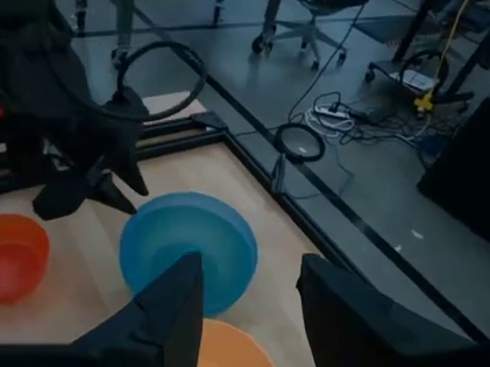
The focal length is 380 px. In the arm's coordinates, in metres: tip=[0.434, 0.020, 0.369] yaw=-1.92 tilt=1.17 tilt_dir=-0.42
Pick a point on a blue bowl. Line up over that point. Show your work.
Blue bowl: pixel (183, 223)
Going straight down, the gripper lands: below the image
Gap right in the image ≈ -0.004 m
Gap up in the image ≈ 0.277 m
Image right, in the arm's axes = (cos(yaw), sin(yaw)) = (cos(-1.92), sin(-1.92)) = (-0.342, -0.940)
Image up, in the arm's axes = (-sin(yaw), cos(yaw)) = (0.940, -0.342)
Move = gap right * image right + gap up * image up = -0.004 * (-0.342, -0.940) + 0.277 * (0.940, -0.342) = (0.262, -0.091) m
New position = tip + move = (0.434, 0.020) + (0.262, -0.091) = (0.696, -0.071) m
Length of the move = sqrt(0.262^2 + (-0.091)^2) = 0.277 m
Lined up already (within 0.02 m)? 0.277 >= 0.02, so no
